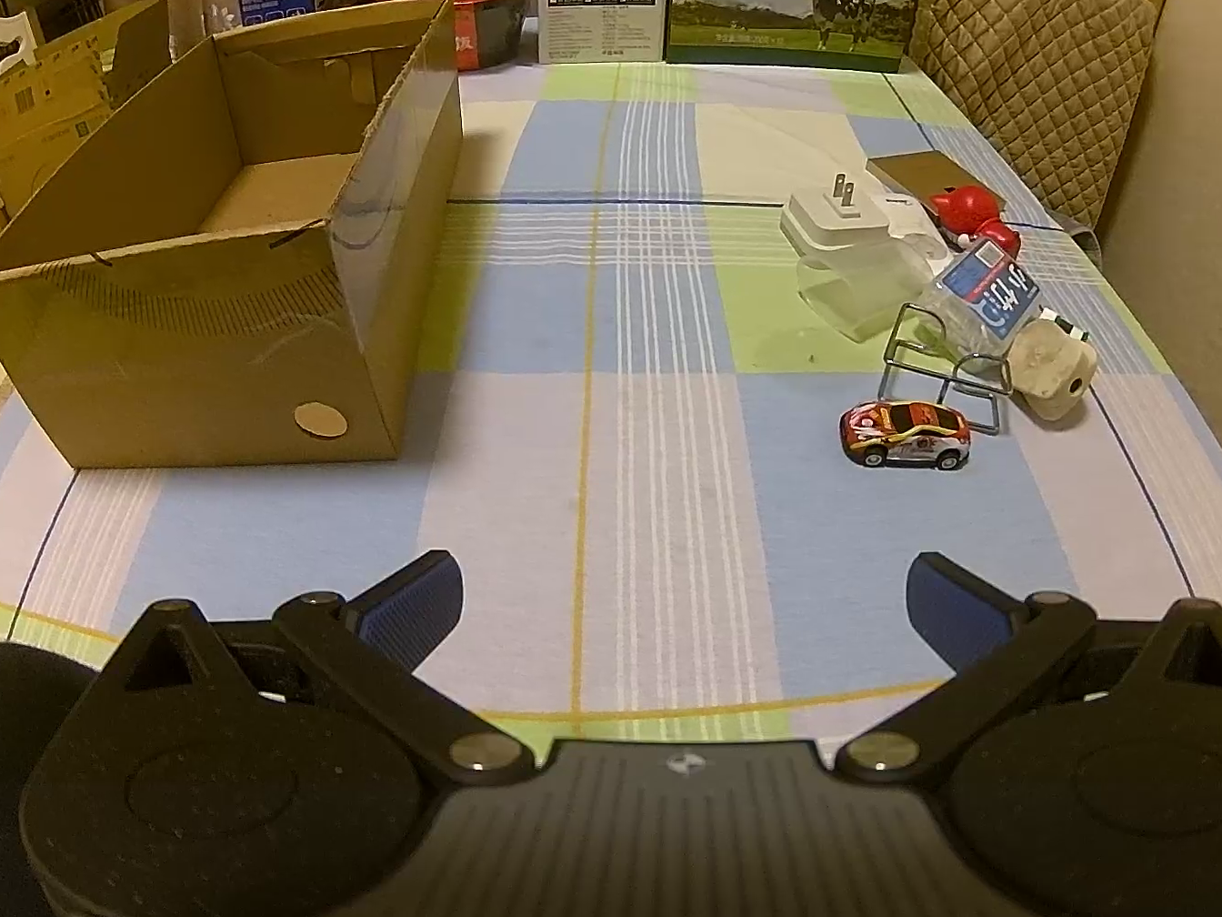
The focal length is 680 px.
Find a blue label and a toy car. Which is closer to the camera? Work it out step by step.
Blue label: at (986, 277), depth ≈ 36.5 cm
Toy car: at (906, 433), depth ≈ 30.3 cm
Comparison: 30.3 < 36.5
Closer to the camera: toy car
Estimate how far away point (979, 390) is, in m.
0.353
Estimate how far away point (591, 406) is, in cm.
32.6
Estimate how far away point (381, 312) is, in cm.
27.4
